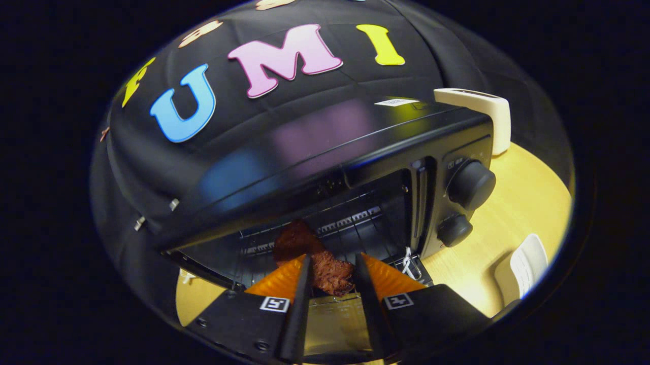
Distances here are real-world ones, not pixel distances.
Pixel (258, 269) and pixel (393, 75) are 31.4 inches apart.
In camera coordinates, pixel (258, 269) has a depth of 8.3 inches.
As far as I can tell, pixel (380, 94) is 20.2 inches from the camera.
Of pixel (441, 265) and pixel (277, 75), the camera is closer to pixel (441, 265).
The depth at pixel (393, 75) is 18.5 inches.
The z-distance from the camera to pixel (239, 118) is 18.5 inches.
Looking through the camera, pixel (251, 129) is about 19.8 inches away.
